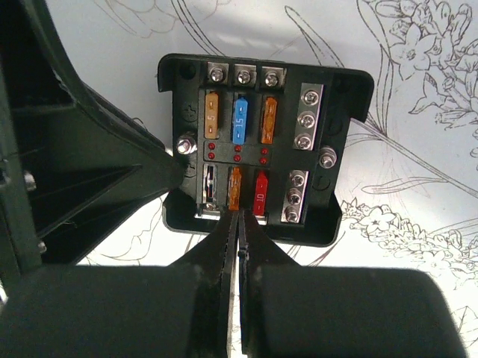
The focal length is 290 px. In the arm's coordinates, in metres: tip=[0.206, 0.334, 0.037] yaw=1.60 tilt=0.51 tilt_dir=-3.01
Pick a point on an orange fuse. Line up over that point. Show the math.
Orange fuse: pixel (234, 186)
Going straight down, the gripper lands at: (234, 192)
Offset right in the image: about 0.002 m
Offset up in the image: about 0.017 m
Image right, in the arm's axes = (cos(yaw), sin(yaw)) = (cos(1.60), sin(1.60)) = (-0.029, 1.000)
Image up, in the arm's axes = (-sin(yaw), cos(yaw)) = (-1.000, -0.029)
Move = offset right * image right + offset up * image up = 0.002 * (-0.029, 1.000) + 0.017 * (-1.000, -0.029) = (-0.017, 0.002) m
New position = tip + move = (0.206, 0.334) + (-0.017, 0.002) = (0.189, 0.336) m
Distance to move = sqrt((-0.017)^2 + 0.002^2) = 0.017 m
Lined up already (within 0.02 m)? 0.017 < 0.02, so yes
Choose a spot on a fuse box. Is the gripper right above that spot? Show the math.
Fuse box: pixel (261, 142)
Going straight down, the gripper lands at: (234, 192)
Offset right in the image: about 0.015 m
Offset up in the image: about 0.039 m
Image right, in the arm's axes = (cos(yaw), sin(yaw)) = (cos(1.60), sin(1.60)) = (-0.029, 1.000)
Image up, in the arm's axes = (-sin(yaw), cos(yaw)) = (-1.000, -0.029)
Move = offset right * image right + offset up * image up = 0.015 * (-0.029, 1.000) + 0.039 * (-1.000, -0.029) = (-0.039, 0.014) m
New position = tip + move = (0.206, 0.334) + (-0.039, 0.014) = (0.167, 0.348) m
Distance to move = sqrt((-0.039)^2 + 0.014^2) = 0.041 m
Lined up (within 0.02 m)? 0.041 >= 0.02, so no
